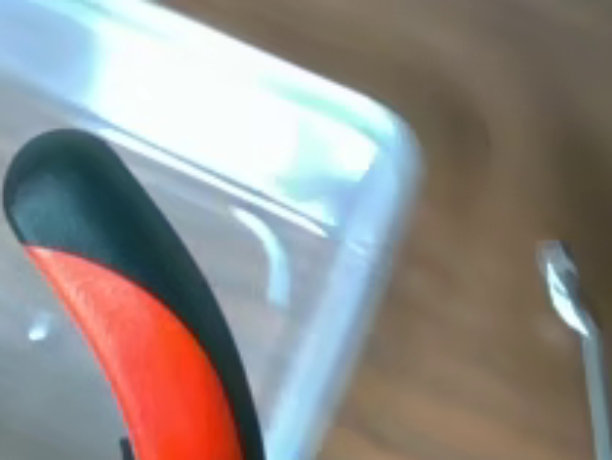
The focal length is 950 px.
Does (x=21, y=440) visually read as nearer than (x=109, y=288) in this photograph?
No

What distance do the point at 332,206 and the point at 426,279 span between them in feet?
0.148

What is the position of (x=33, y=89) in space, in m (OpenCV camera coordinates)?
(-0.111, -0.057, 0.375)

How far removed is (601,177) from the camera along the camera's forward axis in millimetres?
386

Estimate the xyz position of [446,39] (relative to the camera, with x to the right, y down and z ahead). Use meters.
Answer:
(0.056, -0.079, 0.398)

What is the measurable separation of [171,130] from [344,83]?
0.073 meters

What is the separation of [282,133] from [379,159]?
39mm

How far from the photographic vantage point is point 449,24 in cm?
40.0

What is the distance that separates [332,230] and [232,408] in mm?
286

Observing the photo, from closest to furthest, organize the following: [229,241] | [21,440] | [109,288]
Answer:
[109,288], [21,440], [229,241]

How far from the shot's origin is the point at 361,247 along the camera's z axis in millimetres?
370

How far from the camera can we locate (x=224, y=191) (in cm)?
37.0

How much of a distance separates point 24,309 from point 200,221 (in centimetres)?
7.5

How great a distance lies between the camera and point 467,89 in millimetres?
392

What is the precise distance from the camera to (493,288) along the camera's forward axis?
1.215 ft

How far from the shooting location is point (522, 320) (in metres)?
0.367

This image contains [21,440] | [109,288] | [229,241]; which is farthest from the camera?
[229,241]

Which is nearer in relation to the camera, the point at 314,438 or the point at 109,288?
the point at 109,288

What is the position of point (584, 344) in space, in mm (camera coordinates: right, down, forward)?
(101, 42, 366)

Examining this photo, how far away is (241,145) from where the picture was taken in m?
0.377

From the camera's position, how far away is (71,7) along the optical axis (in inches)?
15.23

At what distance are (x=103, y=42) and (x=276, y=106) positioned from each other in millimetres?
76
